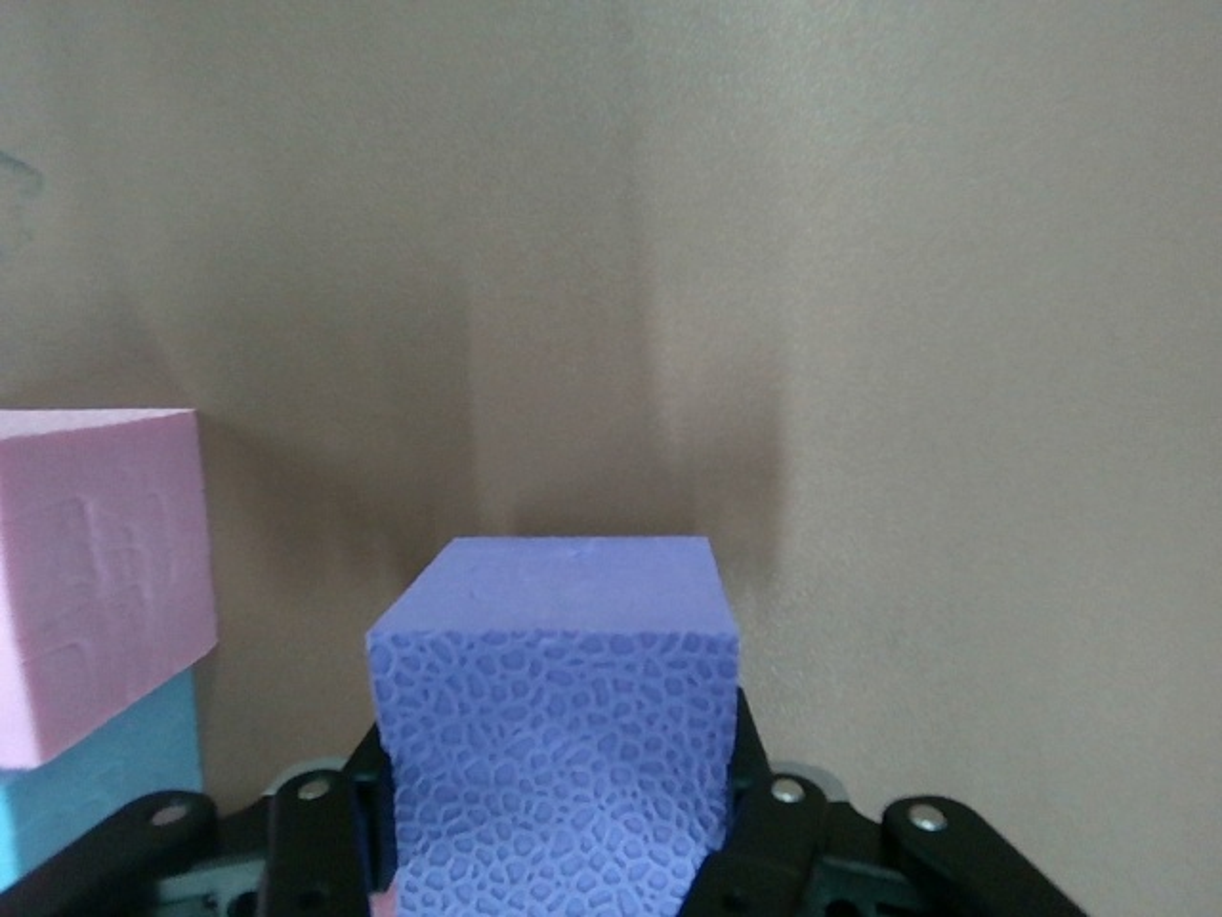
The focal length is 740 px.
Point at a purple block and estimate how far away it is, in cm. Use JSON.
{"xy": [558, 673], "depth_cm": 12.3}
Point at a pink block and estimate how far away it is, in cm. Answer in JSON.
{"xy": [107, 612], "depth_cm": 15.6}
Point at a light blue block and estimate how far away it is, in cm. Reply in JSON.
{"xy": [146, 753], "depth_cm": 17.9}
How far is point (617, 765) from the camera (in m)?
0.125
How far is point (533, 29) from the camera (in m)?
0.166
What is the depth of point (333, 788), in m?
0.114
